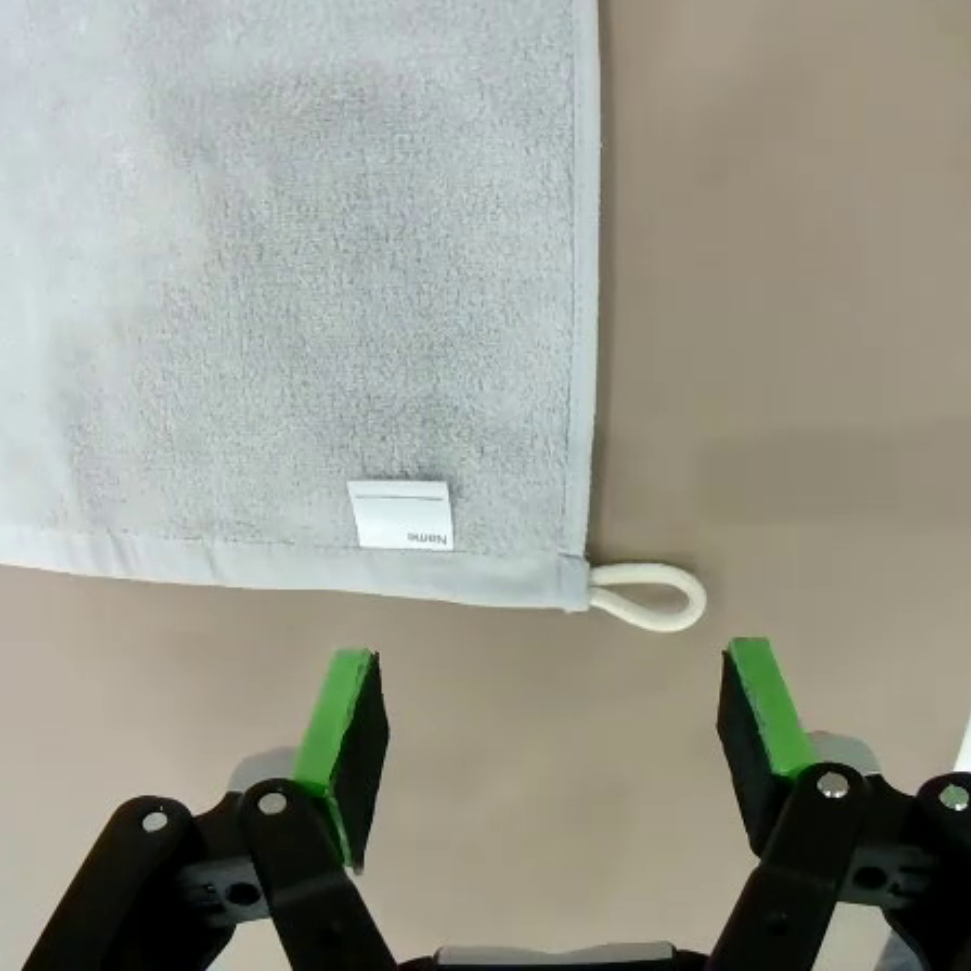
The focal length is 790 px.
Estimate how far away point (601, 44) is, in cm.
19.5
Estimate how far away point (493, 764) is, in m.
0.27
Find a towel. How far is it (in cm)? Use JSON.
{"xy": [230, 211], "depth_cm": 21.6}
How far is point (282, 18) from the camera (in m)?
0.20
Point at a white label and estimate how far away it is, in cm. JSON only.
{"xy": [404, 514], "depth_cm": 24.3}
